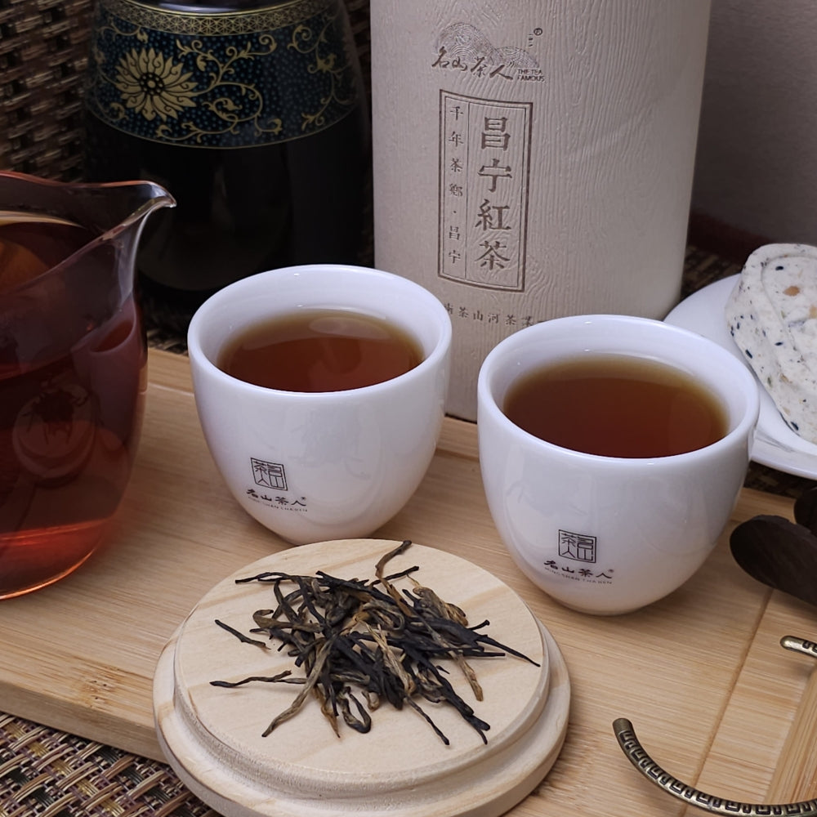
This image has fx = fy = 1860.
[INFO] nearest to cam (the point at (x=10, y=451)|the point at (x=227, y=140)): the point at (x=10, y=451)
[INFO] the white ceramic teacup @ (x=612, y=497) z-depth: 40.6 cm
[INFO] the cup rim @ (x=619, y=319) camera range: 45.5 cm
[INFO] distance from the cup rim @ (x=619, y=319) to the white ceramic teacup @ (x=612, y=497): 6.5 cm
[INFO] the point at (x=537, y=11) camera distance: 44.6 cm
